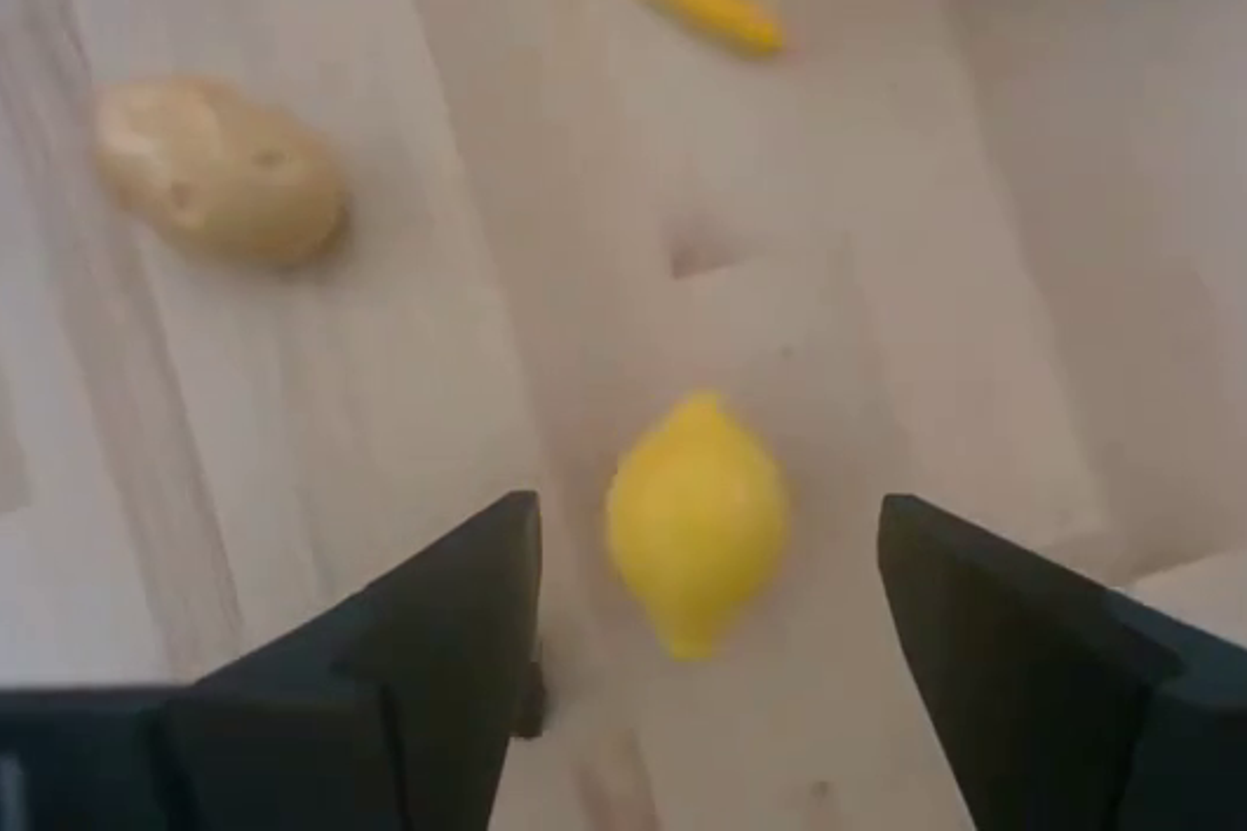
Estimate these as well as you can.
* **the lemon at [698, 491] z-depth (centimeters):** 17
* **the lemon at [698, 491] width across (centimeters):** 4
